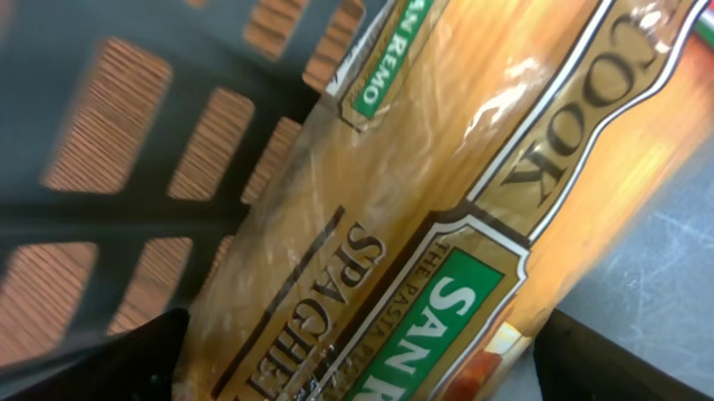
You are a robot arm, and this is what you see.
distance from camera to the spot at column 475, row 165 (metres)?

Around 0.064m

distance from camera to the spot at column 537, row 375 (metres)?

Around 0.085m

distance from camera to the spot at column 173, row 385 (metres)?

Around 0.085m

